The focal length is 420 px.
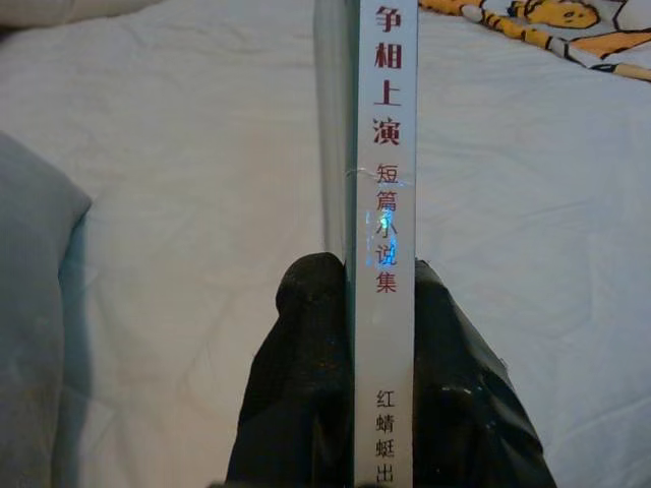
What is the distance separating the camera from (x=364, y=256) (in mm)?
65

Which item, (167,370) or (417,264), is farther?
(167,370)

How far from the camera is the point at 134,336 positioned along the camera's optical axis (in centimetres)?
30.0

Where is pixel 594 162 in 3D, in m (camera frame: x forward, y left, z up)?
(0.412, -0.262, 0.083)

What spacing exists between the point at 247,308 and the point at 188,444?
97mm

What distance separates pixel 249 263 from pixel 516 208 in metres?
0.239

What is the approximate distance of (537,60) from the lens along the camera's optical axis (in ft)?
1.837

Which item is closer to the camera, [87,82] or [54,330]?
[54,330]

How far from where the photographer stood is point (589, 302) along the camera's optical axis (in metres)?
0.310

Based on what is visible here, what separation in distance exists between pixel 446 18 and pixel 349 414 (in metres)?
0.755

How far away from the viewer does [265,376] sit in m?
0.061

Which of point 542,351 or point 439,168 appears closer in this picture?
point 542,351

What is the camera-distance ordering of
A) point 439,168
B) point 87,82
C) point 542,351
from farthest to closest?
point 87,82 > point 439,168 > point 542,351

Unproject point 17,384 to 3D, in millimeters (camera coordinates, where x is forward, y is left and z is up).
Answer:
(222, 165, -73)

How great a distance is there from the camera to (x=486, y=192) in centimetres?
39.1

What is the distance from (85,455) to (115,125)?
419mm

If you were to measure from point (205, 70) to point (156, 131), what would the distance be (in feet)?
0.551

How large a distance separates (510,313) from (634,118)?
12.38 inches

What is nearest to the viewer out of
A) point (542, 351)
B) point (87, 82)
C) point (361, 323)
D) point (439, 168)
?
point (361, 323)

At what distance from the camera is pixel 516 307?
0.308 meters

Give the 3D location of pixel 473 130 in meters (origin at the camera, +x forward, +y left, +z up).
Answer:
(0.460, -0.159, 0.127)

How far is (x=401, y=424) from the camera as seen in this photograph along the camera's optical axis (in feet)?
0.205

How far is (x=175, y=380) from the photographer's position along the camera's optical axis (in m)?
0.276
